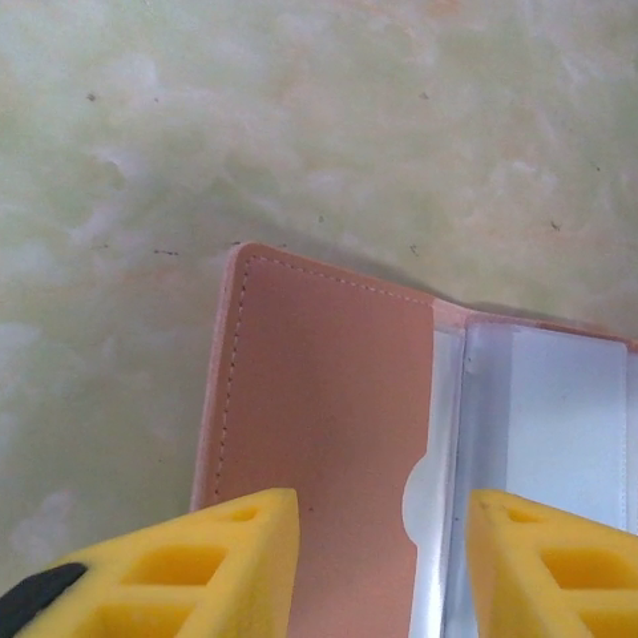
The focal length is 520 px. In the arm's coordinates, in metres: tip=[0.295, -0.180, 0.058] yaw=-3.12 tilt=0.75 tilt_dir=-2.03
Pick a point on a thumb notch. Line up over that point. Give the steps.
Thumb notch: at (419, 503)
Where the gripper would land: (326, 458)
Offset right in the image ≈ 0.028 m
Offset up in the image ≈ -0.014 m
Image right, in the arm's axes = (cos(yaw), sin(yaw)) = (cos(-3.12), sin(-3.12)) = (-1.000, -0.022)
Image up, in the arm's axes = (-sin(yaw), cos(yaw)) = (0.022, -1.000)
Move = offset right * image right + offset up * image up = 0.028 * (-1.000, -0.022) + (-0.014) * (0.022, -1.000) = (-0.028, 0.013) m
Target = tip + move = (0.295, -0.180) + (-0.028, 0.013) = (0.267, -0.167) m
Distance to move = sqrt((-0.028)^2 + 0.013^2) = 0.031 m
Lined up to begin with (within 0.02 m)? 0.031 >= 0.02, so no
